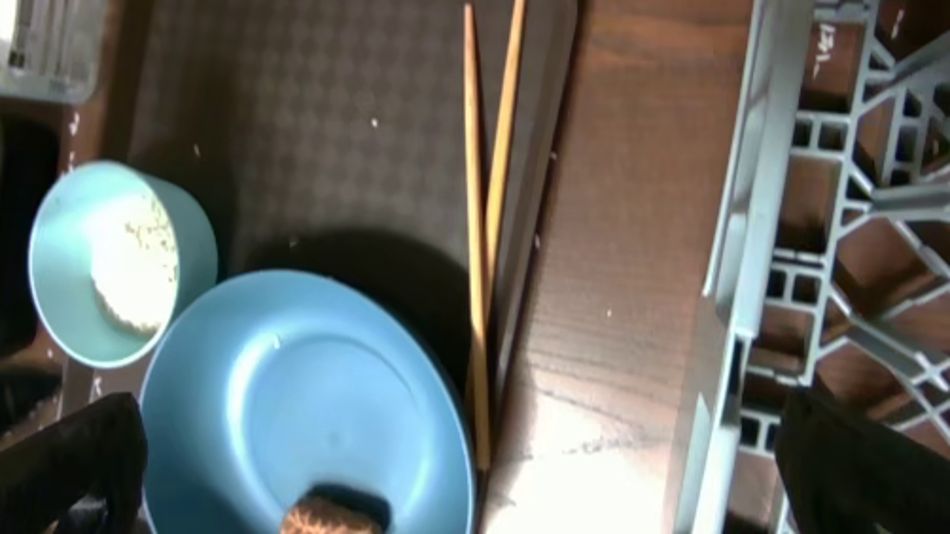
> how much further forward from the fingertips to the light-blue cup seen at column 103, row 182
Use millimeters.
274 millimeters
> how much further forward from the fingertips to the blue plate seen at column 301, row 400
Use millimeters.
212 millimeters
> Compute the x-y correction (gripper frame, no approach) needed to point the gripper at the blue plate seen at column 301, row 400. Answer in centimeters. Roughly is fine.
10 centimeters to the left; 18 centimeters down
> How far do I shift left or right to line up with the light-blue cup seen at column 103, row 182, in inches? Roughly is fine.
9 inches to the left
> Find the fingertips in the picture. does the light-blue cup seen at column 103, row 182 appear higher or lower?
higher
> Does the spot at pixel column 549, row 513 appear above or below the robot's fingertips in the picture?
below
